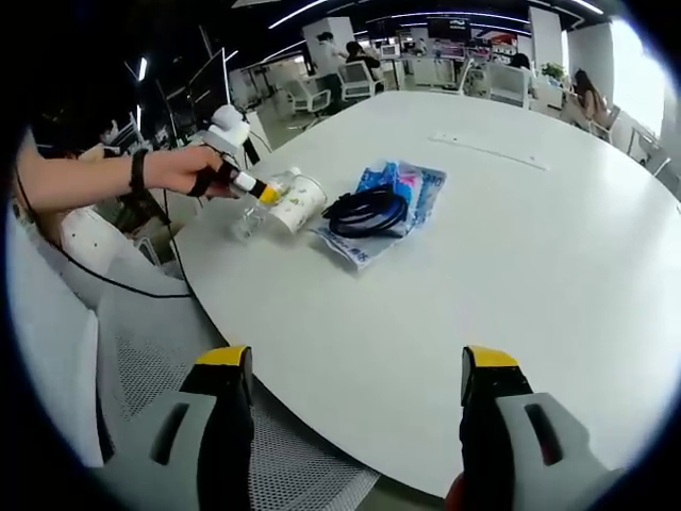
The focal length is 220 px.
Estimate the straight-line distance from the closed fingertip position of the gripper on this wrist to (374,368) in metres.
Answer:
0.090

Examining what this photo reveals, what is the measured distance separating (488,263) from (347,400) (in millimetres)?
220

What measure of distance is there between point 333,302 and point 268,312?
86mm

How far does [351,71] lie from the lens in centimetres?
229.8

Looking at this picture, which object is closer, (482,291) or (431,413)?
(431,413)

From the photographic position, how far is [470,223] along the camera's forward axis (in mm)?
283

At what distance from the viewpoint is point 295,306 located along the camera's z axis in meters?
0.261

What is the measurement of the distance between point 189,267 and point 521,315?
0.538m

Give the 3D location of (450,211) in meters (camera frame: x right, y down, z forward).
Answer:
(0.147, -0.055, 0.307)

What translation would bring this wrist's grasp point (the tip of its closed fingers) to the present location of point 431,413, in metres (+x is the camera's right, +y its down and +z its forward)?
(0.060, 0.092, 0.023)

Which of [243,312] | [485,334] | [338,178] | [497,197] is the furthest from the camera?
[338,178]

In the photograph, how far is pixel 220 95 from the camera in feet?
1.428

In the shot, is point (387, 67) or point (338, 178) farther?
point (387, 67)

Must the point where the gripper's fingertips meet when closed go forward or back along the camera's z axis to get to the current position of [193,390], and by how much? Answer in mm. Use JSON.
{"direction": "back", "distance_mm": 70}

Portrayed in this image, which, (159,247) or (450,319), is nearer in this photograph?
(450,319)

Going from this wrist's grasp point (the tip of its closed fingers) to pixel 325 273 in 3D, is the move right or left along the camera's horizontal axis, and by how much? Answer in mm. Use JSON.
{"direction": "left", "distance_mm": 45}

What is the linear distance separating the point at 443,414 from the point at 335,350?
126 millimetres

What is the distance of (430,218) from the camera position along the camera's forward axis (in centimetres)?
30.5

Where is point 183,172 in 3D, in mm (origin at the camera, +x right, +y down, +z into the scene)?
(-259, -117, 261)

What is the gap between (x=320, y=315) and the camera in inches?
9.67

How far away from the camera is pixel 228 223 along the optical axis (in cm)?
42.9

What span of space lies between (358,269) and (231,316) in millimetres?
187

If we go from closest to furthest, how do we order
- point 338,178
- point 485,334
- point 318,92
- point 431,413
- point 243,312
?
point 431,413 → point 485,334 → point 243,312 → point 338,178 → point 318,92

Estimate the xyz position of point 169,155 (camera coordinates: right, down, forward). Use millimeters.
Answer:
(-270, -138, 231)

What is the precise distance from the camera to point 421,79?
409.0cm

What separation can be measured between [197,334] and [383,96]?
1.139 m

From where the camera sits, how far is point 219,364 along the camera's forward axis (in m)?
0.078
